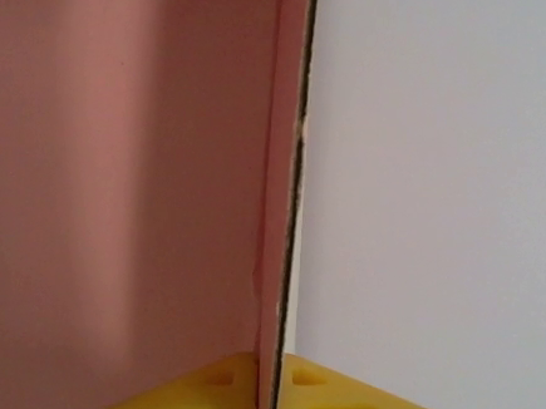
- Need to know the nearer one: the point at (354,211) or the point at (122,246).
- That would be the point at (122,246).
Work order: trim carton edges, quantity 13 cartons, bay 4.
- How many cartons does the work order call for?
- The work order calls for 13 cartons.
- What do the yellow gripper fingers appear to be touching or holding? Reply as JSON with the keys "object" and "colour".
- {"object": "thin wall or panel edge", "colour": "pink"}
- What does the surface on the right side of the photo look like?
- Plain, smooth and pale grey or white
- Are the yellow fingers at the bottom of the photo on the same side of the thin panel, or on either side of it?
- The yellow fingers are on either side of the thin panel.
